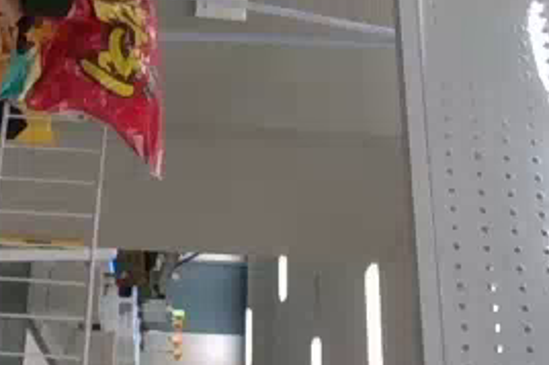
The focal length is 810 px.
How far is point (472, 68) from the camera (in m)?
0.688
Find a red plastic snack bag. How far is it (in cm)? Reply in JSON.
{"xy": [97, 52], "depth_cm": 53.4}
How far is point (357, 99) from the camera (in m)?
1.848
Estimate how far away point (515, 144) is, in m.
0.666
